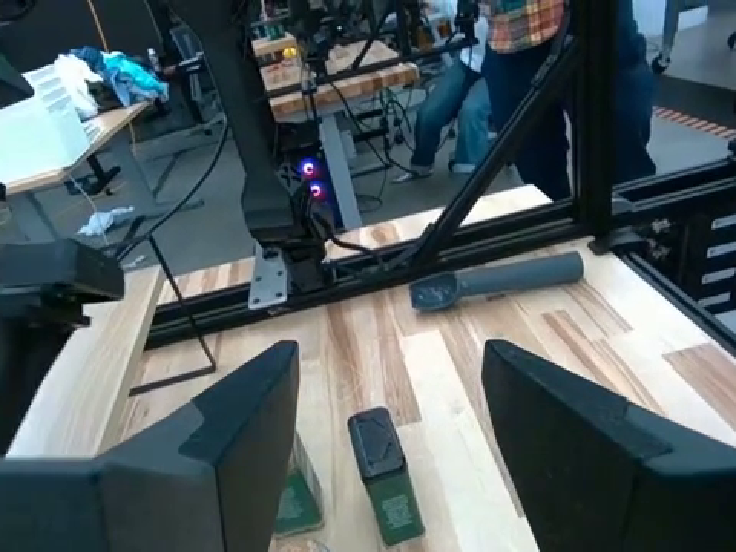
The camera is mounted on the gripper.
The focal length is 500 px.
Which object has the greater depth, the spot at pixel 253,235 or the spot at pixel 89,203?
A) the spot at pixel 253,235 B) the spot at pixel 89,203
=> B
Which object has the greater depth, the spot at pixel 367,359 or the spot at pixel 388,515?
A) the spot at pixel 388,515 B) the spot at pixel 367,359
=> B
Which object has the greater depth, the spot at pixel 189,243 or the spot at pixel 557,66?
A) the spot at pixel 557,66 B) the spot at pixel 189,243
=> B
